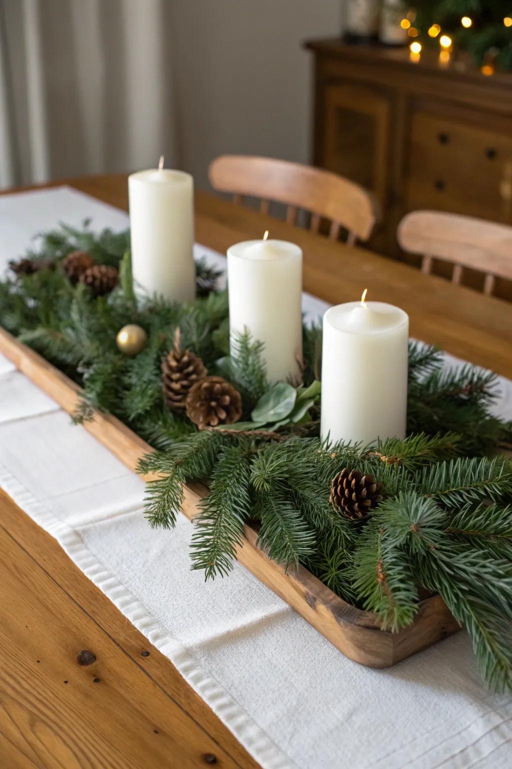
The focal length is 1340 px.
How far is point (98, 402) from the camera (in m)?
1.520
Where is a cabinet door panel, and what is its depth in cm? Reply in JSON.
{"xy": [358, 136], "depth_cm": 382.2}
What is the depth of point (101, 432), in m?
1.525
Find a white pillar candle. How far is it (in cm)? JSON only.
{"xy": [364, 371], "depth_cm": 129.0}
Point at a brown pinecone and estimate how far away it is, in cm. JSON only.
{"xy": [180, 374], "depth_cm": 146.2}
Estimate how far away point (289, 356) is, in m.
1.469
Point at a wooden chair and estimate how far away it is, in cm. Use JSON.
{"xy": [298, 193], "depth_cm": 246.4}
